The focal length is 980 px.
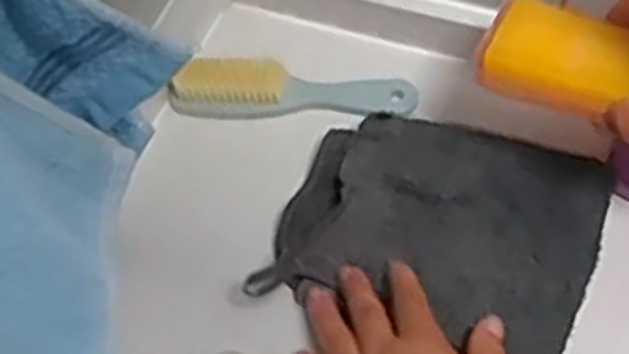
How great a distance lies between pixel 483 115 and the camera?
0.701 meters

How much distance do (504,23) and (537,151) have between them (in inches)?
3.93

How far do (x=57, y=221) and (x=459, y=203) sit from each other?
0.303 meters

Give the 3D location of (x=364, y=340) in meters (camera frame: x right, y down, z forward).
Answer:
(0.028, 0.090, 0.545)

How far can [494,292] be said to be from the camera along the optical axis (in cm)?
58.8

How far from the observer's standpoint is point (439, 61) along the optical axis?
2.303ft

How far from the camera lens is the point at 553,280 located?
585 millimetres

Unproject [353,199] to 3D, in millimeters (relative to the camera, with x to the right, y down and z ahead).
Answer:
(25, 14, 626)

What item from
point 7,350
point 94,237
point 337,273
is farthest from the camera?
point 337,273

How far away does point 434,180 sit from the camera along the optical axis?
0.626m

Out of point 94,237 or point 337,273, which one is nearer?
point 94,237

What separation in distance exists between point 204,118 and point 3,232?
0.340 metres

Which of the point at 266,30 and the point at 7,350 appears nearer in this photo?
the point at 7,350

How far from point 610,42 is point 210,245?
0.275 meters

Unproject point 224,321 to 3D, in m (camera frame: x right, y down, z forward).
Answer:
(-0.054, 0.088, 0.604)

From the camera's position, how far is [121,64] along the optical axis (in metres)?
0.376

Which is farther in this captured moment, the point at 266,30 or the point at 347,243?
the point at 266,30

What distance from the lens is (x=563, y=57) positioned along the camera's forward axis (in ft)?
1.825

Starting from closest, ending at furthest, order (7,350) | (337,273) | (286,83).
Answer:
(7,350), (337,273), (286,83)

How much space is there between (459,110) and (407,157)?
9.6cm

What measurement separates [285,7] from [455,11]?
13.2cm

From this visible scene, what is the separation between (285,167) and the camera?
2.176 feet

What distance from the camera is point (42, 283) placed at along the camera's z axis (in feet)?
1.226
